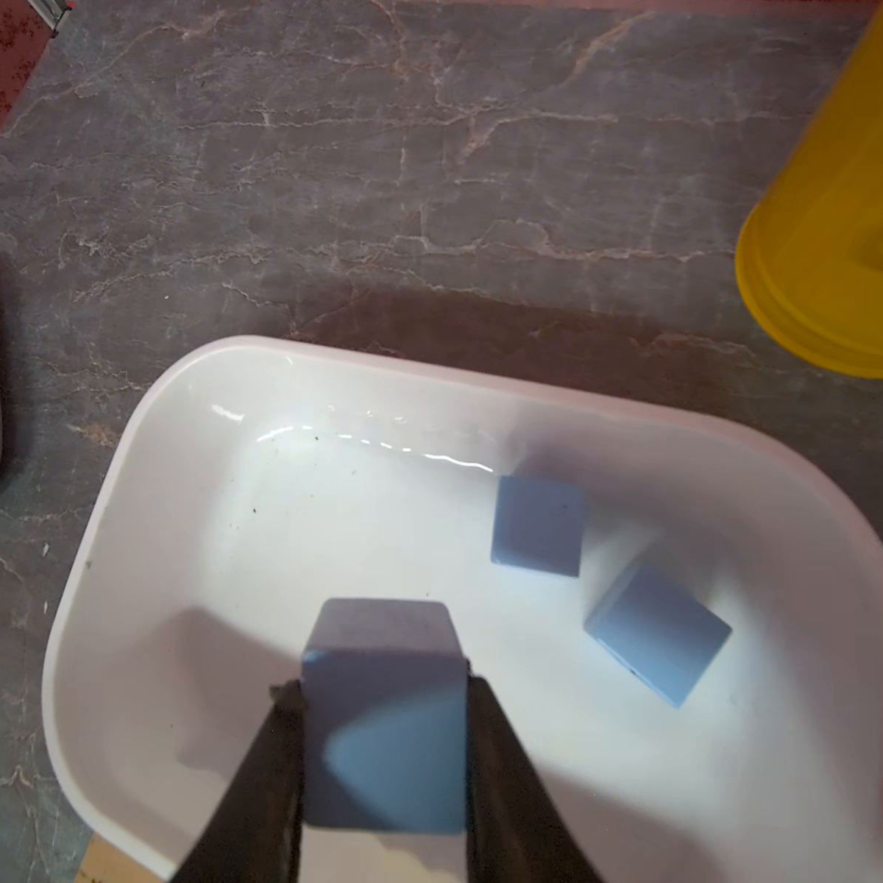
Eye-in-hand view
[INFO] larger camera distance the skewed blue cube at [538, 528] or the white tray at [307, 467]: The white tray
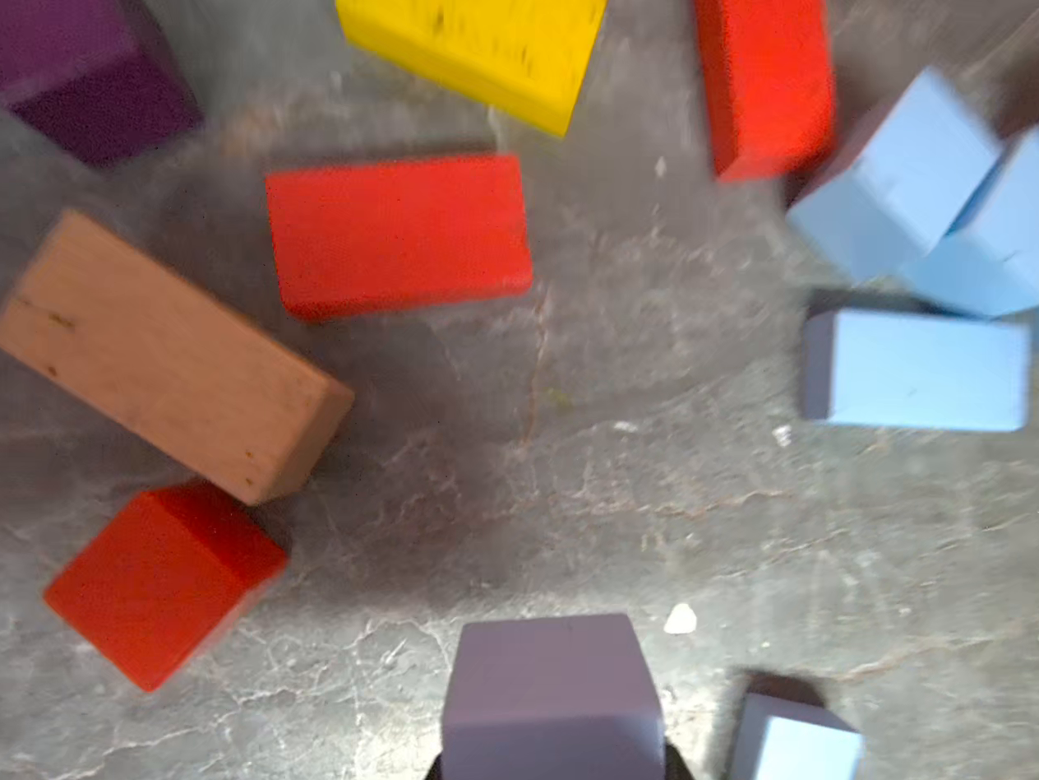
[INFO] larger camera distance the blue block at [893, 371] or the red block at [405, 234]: The blue block
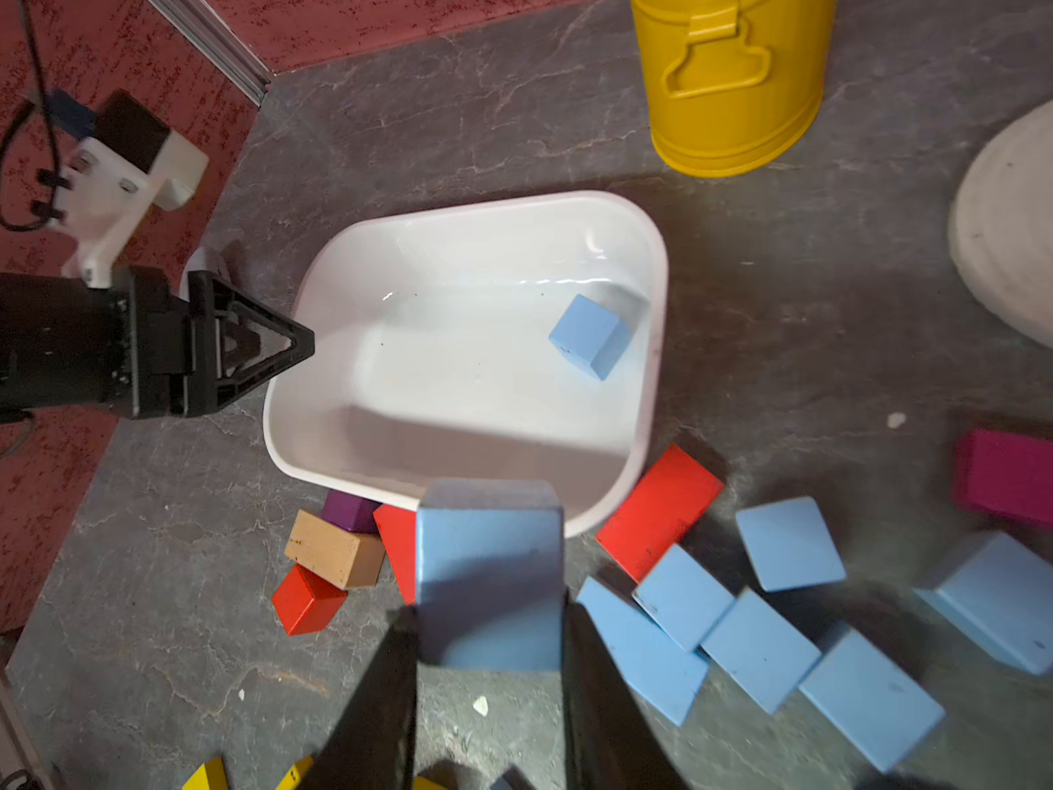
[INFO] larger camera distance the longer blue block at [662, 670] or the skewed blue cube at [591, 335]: The skewed blue cube
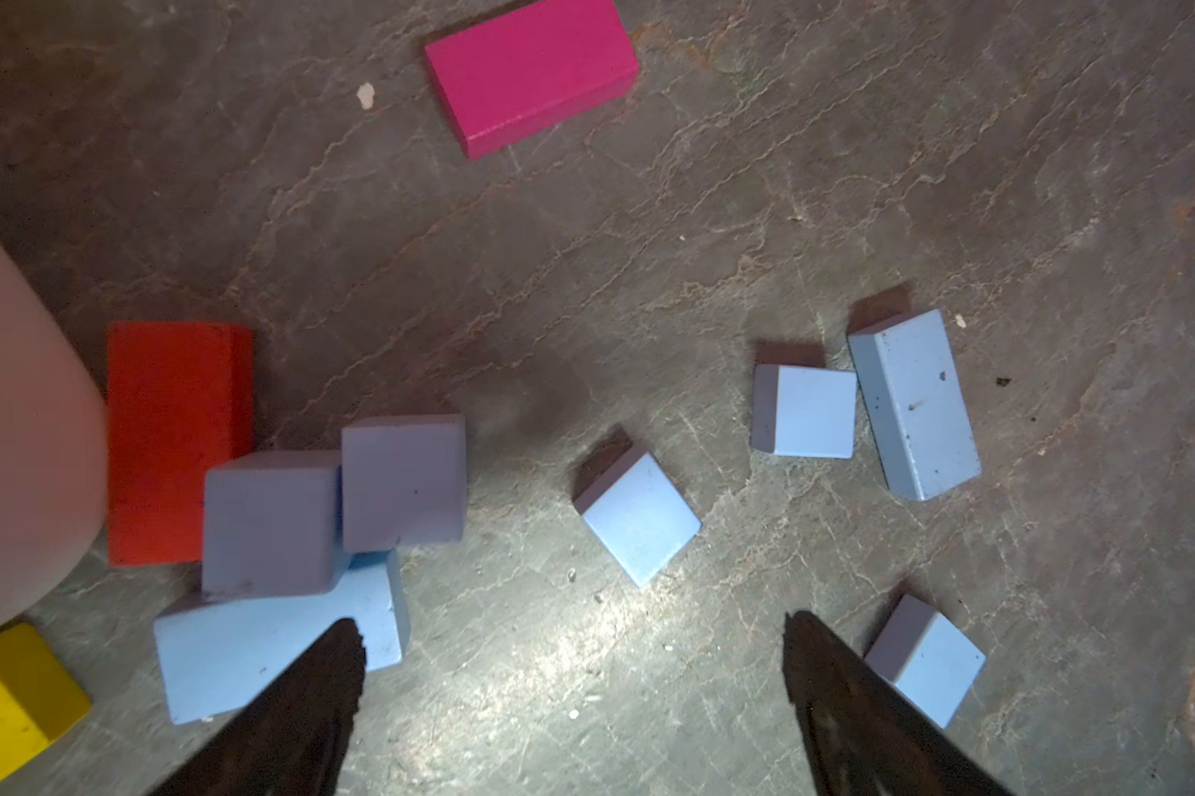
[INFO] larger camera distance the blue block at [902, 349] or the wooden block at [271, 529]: The blue block
